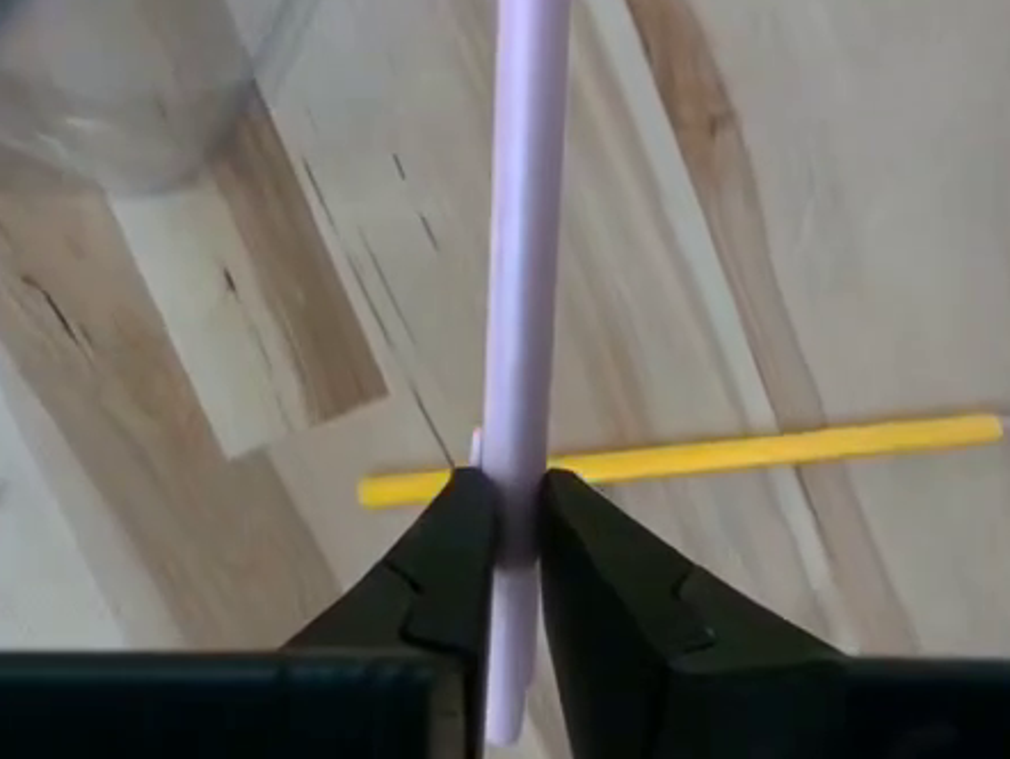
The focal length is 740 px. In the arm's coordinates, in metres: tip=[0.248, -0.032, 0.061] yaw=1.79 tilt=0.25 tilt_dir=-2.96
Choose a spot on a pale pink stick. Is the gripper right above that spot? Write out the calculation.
Pale pink stick: pixel (522, 234)
Going straight down, the gripper lands at: (498, 425)
Error right in the picture ≈ -0.003 m
Error up in the picture ≈ 0.039 m
Picture right, in the arm's axes = (cos(yaw), sin(yaw)) = (cos(1.79), sin(1.79)) = (-0.217, 0.976)
Picture up, in the arm's axes = (-sin(yaw), cos(yaw)) = (-0.976, -0.217)
Move = error right * picture right + error up * picture up = -0.003 * (-0.217, 0.976) + 0.039 * (-0.976, -0.217) = (-0.037, -0.011) m
Target = tip + move = (0.248, -0.032) + (-0.037, -0.011) = (0.211, -0.043) m
Length of the move = sqrt((-0.037)^2 + (-0.011)^2) = 0.039 m
Lined up (within 0.02 m)? 0.039 >= 0.02, so no
